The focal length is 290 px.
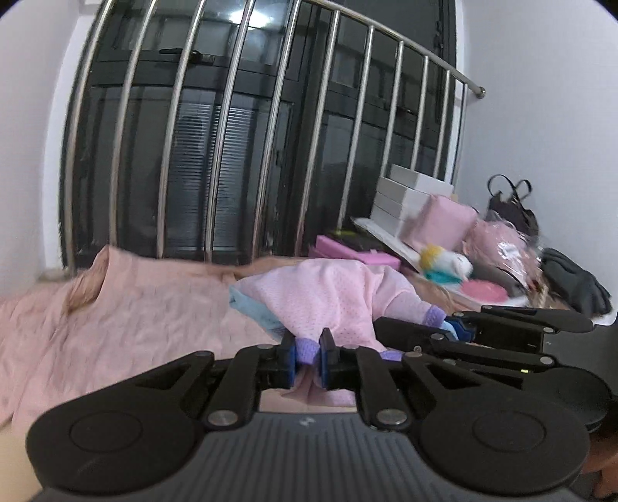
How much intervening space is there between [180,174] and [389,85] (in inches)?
28.50

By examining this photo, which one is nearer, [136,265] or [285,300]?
[285,300]

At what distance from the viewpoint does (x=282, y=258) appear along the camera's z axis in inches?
24.72

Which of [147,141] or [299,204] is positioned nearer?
[147,141]

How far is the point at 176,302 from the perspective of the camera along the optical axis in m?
0.57

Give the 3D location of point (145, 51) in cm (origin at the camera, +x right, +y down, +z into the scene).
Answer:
(-43.7, -56.6, 52.6)

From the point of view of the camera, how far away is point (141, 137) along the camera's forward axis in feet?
1.99

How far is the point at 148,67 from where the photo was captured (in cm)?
55.4

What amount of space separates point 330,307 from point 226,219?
0.71m

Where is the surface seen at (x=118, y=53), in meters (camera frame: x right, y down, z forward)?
(-0.520, -0.573, 0.501)

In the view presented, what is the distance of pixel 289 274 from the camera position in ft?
0.58

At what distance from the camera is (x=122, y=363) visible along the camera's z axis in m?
0.36

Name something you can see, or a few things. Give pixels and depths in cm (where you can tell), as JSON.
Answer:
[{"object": "pink mesh garment", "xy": [328, 293]}, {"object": "pink bed cover", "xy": [128, 320], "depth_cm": 46.8}, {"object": "light blue panel", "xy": [247, 309]}, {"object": "black bag", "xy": [509, 204], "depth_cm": 75.0}, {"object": "plush toy", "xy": [448, 265], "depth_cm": 53.3}, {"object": "steel railing", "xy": [221, 135], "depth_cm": 63.6}]

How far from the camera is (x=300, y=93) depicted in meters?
0.78

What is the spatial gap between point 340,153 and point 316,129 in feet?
0.43

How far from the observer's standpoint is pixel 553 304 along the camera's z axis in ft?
1.86

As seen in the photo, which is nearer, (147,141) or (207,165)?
(147,141)

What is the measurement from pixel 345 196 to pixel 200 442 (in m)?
0.85
